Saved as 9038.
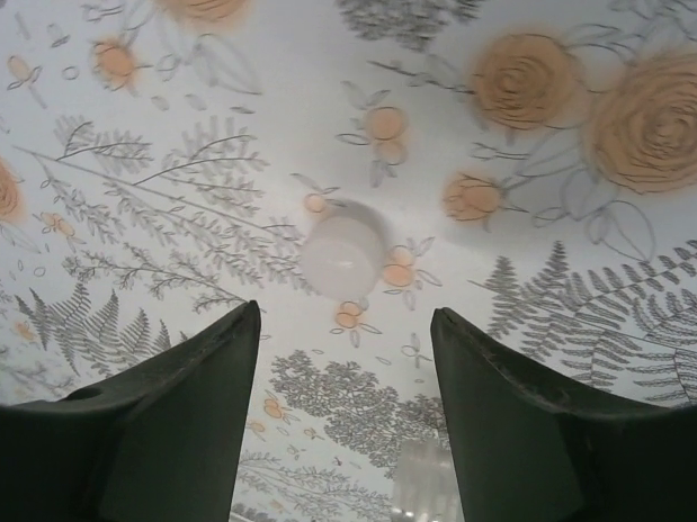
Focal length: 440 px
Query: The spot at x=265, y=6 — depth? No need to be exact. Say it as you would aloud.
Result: Fourteen centimetres
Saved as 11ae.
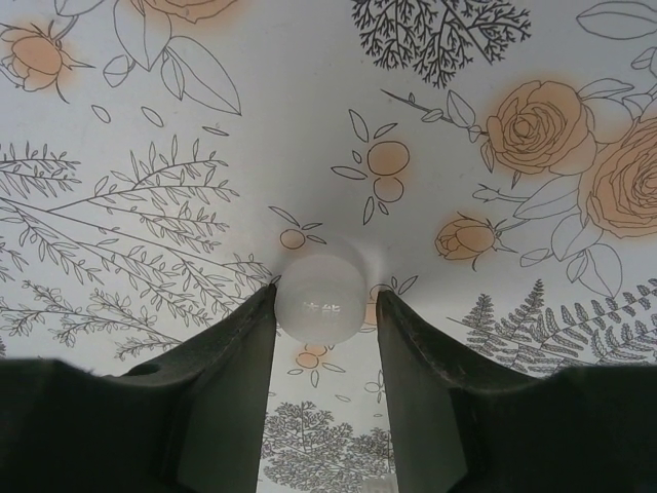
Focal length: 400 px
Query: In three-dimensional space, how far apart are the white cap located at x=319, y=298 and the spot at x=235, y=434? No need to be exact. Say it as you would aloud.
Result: Six centimetres
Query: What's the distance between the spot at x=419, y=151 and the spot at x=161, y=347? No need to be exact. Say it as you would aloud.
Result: Thirteen centimetres
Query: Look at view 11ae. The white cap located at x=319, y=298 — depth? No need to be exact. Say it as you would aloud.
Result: Fourteen centimetres
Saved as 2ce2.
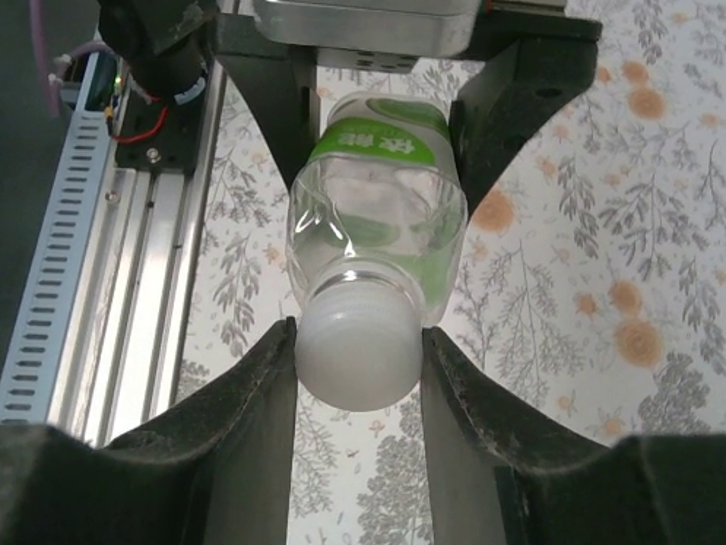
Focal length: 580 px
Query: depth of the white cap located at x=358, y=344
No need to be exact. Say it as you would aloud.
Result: Fourteen centimetres
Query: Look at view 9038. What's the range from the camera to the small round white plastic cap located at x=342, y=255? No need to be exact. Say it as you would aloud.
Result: Eighteen centimetres
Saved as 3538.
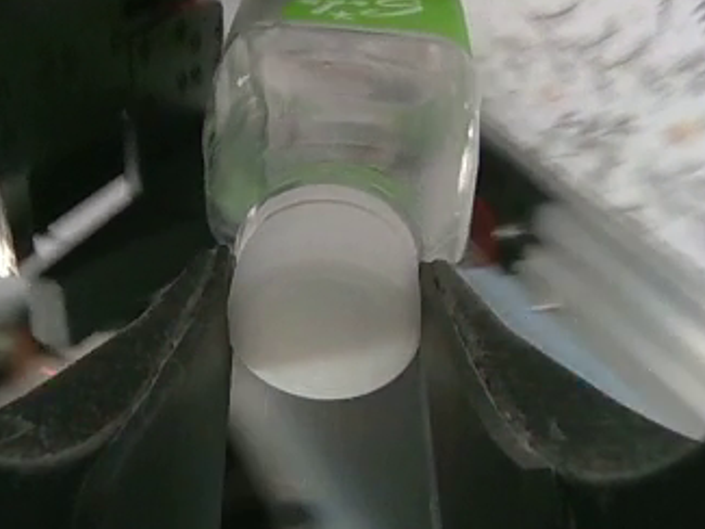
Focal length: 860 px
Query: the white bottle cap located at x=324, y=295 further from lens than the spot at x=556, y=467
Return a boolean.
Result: True
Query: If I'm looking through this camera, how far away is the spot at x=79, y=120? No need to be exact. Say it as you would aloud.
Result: Twenty centimetres
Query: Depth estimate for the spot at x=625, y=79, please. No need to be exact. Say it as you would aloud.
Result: Forty-six centimetres
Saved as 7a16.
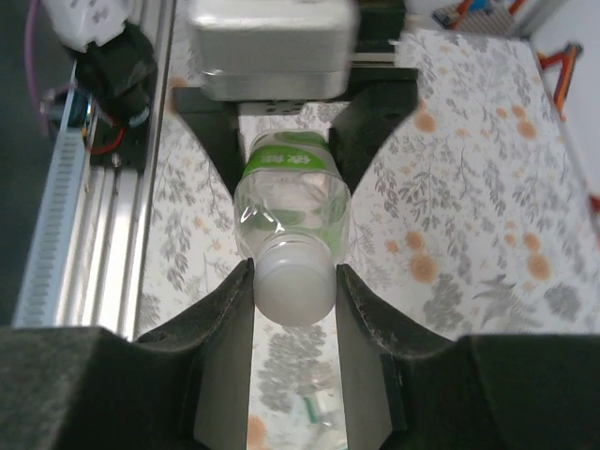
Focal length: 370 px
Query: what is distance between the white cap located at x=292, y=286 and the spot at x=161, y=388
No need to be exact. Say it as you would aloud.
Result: Nine centimetres
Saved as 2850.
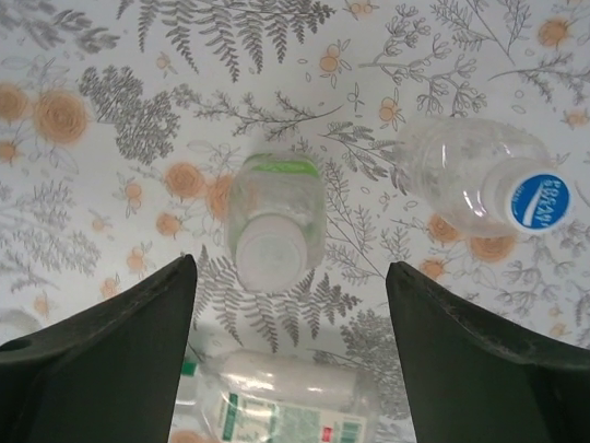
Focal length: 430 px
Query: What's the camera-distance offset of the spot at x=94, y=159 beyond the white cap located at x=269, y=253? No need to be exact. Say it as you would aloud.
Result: Fourteen centimetres
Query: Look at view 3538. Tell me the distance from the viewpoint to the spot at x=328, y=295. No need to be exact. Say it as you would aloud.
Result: Fifteen centimetres
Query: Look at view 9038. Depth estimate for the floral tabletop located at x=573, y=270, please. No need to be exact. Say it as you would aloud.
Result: Fifteen centimetres
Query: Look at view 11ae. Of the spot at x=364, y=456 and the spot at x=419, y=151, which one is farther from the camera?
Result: The spot at x=364, y=456
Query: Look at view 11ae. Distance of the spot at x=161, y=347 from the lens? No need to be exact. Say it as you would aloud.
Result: Seventeen centimetres
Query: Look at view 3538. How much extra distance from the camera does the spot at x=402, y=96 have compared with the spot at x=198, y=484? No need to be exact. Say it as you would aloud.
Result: Seven centimetres
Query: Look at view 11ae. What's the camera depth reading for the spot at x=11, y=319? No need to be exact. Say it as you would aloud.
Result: Seventeen centimetres
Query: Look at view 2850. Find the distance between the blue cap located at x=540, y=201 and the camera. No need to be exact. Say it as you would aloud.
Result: Eighteen centimetres
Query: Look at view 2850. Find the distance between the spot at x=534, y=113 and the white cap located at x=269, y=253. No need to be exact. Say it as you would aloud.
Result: Twenty-six centimetres
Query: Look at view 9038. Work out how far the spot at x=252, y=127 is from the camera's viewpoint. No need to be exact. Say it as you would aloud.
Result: Sixteen centimetres
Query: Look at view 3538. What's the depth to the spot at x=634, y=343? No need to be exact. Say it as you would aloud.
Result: Forty-nine centimetres
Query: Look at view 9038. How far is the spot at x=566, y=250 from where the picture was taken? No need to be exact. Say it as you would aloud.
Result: Fifteen centimetres
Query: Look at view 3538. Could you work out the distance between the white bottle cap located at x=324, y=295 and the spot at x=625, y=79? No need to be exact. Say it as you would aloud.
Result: Thirty-six centimetres
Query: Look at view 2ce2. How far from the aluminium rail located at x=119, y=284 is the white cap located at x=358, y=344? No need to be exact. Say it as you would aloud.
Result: Thirty-nine centimetres
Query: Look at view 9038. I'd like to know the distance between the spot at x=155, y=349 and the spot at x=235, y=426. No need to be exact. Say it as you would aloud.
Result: Seventeen centimetres
